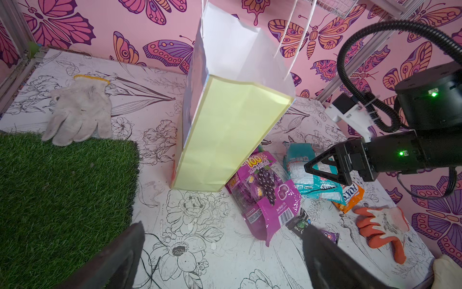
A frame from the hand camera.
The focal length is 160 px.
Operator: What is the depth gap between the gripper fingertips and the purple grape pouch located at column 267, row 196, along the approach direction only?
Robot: about 7.7 inches
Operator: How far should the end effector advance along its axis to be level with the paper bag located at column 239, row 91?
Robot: about 4.6 inches
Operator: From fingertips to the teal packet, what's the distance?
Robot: about 16.9 inches
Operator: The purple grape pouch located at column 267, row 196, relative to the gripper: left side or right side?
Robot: right
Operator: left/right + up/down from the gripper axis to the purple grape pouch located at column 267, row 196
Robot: right: 3.9 inches, then down: 6.5 inches
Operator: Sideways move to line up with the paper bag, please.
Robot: right: 0.9 inches
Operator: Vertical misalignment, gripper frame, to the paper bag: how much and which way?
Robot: up: 2.1 inches
